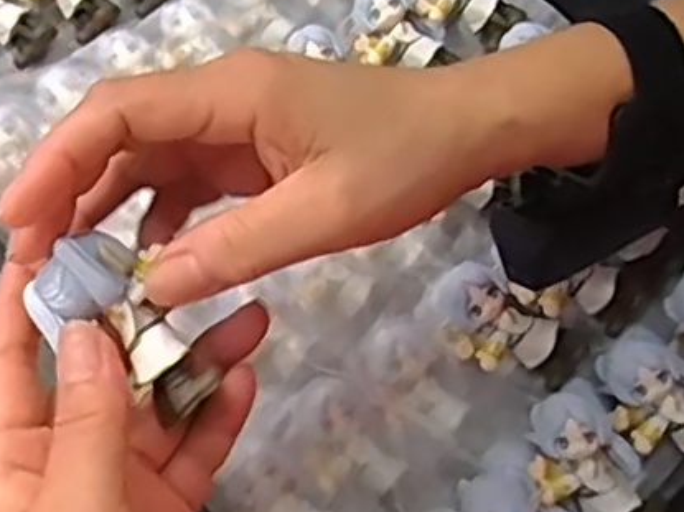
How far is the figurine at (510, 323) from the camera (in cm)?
37.9
